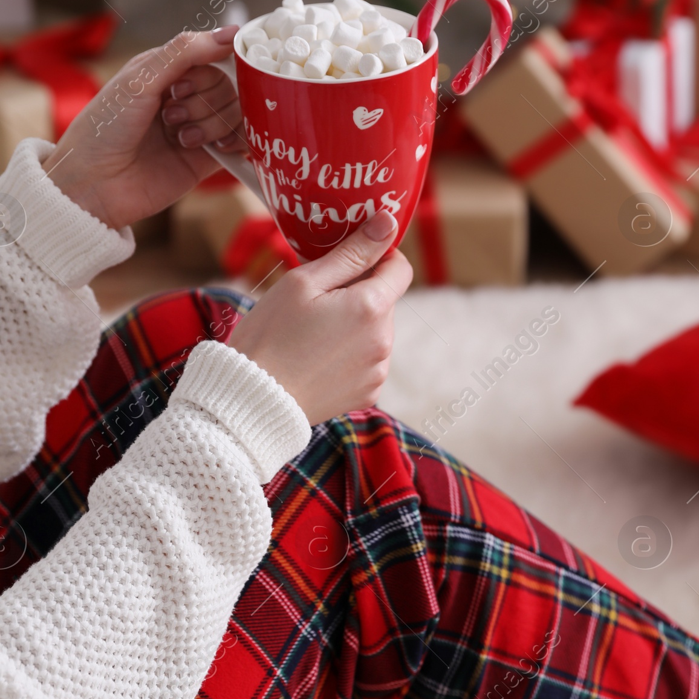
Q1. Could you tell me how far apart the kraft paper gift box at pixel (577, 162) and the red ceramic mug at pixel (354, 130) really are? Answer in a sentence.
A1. distance from the kraft paper gift box at pixel (577, 162) to the red ceramic mug at pixel (354, 130) is roughly 90.6 centimetres

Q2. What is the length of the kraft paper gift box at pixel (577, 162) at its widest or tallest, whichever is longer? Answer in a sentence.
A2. The span of the kraft paper gift box at pixel (577, 162) along its longest direction is 23.6 centimetres.

